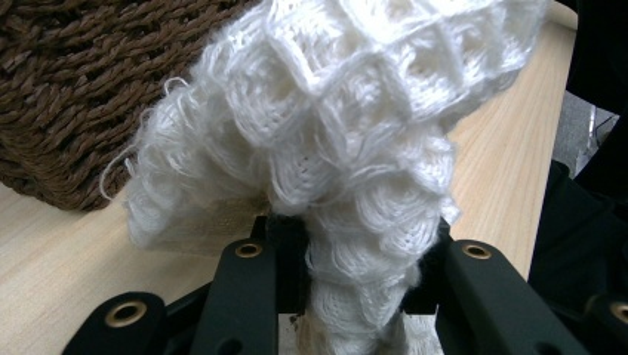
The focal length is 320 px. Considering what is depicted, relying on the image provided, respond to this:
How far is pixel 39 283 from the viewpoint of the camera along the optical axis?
123mm

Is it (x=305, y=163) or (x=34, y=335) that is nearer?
(x=305, y=163)

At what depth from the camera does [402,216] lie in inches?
2.53

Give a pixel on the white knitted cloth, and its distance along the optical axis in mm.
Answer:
[333, 170], 60 mm

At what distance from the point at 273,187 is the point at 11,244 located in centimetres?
13.3

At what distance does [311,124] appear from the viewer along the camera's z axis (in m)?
0.057

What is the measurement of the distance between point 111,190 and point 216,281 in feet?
0.391

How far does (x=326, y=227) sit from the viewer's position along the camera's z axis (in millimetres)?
69

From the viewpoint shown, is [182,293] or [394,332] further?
[182,293]

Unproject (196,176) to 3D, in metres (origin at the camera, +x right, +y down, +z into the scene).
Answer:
(-0.027, 0.000, 0.074)

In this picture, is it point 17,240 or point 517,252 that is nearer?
point 17,240

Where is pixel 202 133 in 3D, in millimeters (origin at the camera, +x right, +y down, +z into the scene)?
(-23, -9, 67)

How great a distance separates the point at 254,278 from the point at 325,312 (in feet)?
0.072

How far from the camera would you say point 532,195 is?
0.207 m

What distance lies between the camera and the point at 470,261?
0.068 m

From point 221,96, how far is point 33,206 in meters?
0.133

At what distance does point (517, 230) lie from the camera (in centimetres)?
18.8

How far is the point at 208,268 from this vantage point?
13.8 cm
